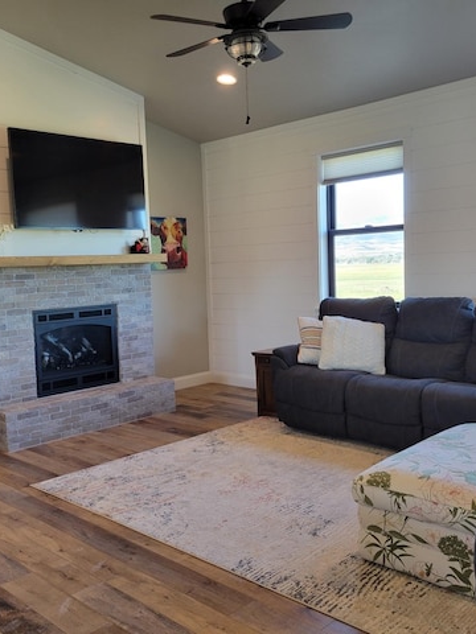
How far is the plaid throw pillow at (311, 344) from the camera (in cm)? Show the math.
Edges: (310, 317), (309, 365)
Physical size: about 38.8 cm
Size in the image = sqrt((310 - 309)^2 + (365 - 317)^2) = 48 px
Focal length: about 600 px
Depth = focal length * physical size / size in the image = 600 * 38.8 / 48 = 485.0 cm
